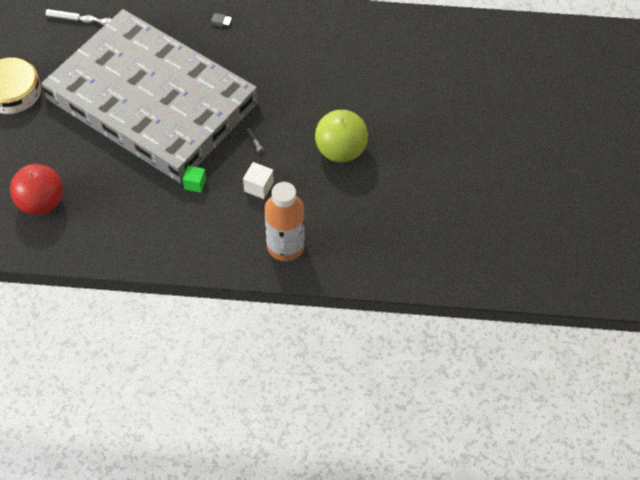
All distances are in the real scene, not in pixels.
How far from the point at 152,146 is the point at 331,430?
884 mm

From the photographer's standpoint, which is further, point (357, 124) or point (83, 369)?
point (83, 369)

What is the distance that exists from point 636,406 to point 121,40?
4.230 ft

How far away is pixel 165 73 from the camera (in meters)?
1.638

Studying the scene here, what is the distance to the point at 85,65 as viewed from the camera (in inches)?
64.74

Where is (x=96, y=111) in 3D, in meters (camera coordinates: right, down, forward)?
(-0.322, -0.185, 1.600)

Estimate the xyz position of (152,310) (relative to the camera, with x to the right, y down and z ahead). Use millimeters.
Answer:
(-358, 151, 2376)

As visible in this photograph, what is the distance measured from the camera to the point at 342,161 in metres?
1.577

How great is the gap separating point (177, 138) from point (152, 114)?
58mm

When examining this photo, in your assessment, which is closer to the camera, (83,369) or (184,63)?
(184,63)

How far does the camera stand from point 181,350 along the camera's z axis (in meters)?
2.328

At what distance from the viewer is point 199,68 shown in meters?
1.643

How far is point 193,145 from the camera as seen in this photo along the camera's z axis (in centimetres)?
157.0

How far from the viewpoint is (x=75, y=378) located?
7.521 ft

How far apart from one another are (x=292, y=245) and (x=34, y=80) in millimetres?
477

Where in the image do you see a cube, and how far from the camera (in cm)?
[258,180], 154.8 cm

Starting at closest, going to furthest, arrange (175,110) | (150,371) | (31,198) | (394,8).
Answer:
(31,198)
(175,110)
(394,8)
(150,371)

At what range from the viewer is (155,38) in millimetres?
1673
